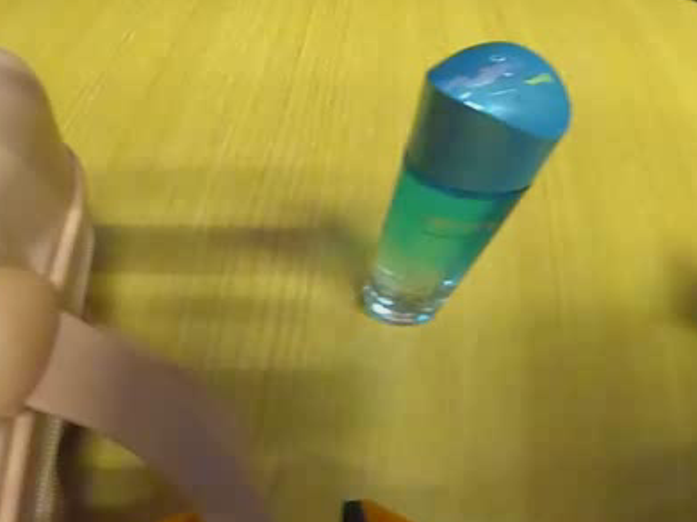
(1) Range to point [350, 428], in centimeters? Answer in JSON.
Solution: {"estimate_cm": 23.5}
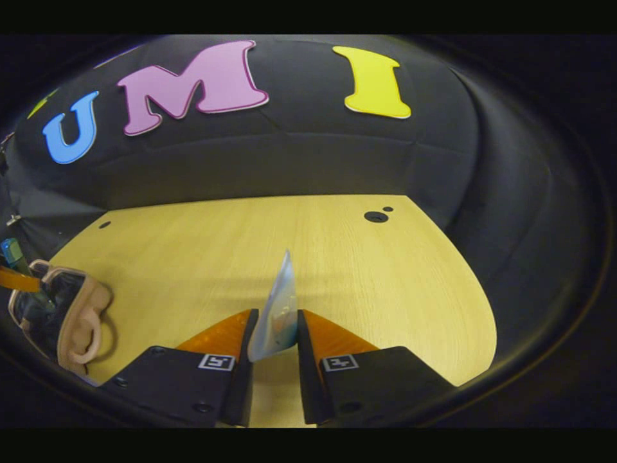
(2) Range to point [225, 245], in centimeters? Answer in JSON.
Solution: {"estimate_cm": 34.8}
